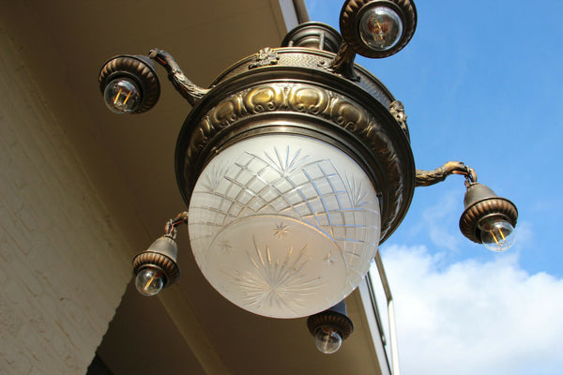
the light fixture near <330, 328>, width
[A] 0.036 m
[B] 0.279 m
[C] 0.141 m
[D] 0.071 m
D
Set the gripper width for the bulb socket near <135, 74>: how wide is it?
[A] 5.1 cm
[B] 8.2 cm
B
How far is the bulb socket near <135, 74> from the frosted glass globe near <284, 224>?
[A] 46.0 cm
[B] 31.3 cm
B
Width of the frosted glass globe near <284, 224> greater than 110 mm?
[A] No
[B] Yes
B
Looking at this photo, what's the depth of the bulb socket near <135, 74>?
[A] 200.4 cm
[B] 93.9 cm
B
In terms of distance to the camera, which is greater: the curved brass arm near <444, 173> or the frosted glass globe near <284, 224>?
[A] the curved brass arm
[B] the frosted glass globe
A
